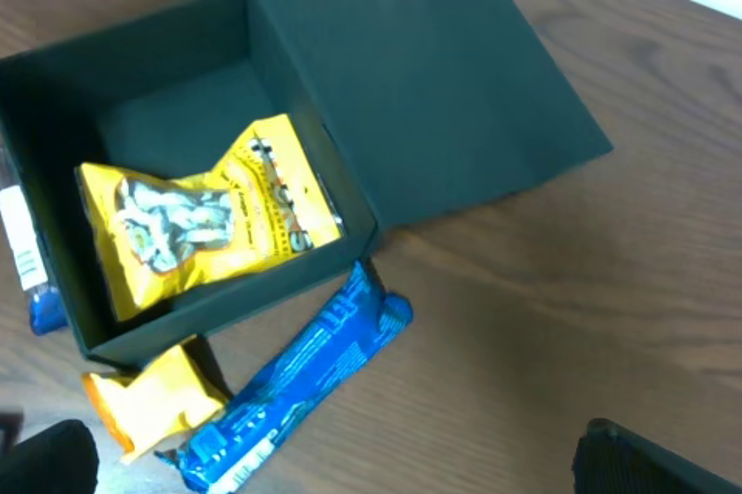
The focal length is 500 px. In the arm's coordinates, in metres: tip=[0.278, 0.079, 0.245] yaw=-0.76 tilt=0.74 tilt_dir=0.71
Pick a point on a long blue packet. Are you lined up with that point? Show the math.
Long blue packet: pixel (366, 316)
Spot straight below the gripper: (296, 442)
Gap right in the picture: about 0.041 m
Gap up in the picture: about 0.076 m
Picture right, in the arm's axes = (cos(yaw), sin(yaw)) = (cos(-0.76), sin(-0.76)) = (0.725, -0.689)
Picture up, in the arm's axes = (-sin(yaw), cos(yaw)) = (0.689, 0.725)
Move = gap right * picture right + gap up * picture up = 0.041 * (0.725, -0.689) + 0.076 * (0.689, 0.725) = (0.082, 0.027) m
New position = tip + move = (0.278, 0.079) + (0.082, 0.027) = (0.360, 0.106) m
Distance to move = sqrt(0.082^2 + 0.027^2) = 0.086 m
Lined up (within 0.02 m)? 0.086 >= 0.02, so no
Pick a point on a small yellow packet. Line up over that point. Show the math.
Small yellow packet: pixel (155, 404)
Spot straight below the gripper: (296, 442)
Gap right in the picture: about -0.086 m
Gap up in the picture: about 0.021 m
Picture right, in the arm's axes = (cos(yaw), sin(yaw)) = (cos(-0.76), sin(-0.76)) = (0.725, -0.689)
Picture up, in the arm's axes = (-sin(yaw), cos(yaw)) = (0.689, 0.725)
Move = gap right * picture right + gap up * picture up = -0.086 * (0.725, -0.689) + 0.021 * (0.689, 0.725) = (-0.048, 0.074) m
New position = tip + move = (0.278, 0.079) + (-0.048, 0.074) = (0.230, 0.153) m
Distance to move = sqrt((-0.048)^2 + 0.074^2) = 0.088 m
Already lined up (within 0.02 m)? 0.088 >= 0.02, so no
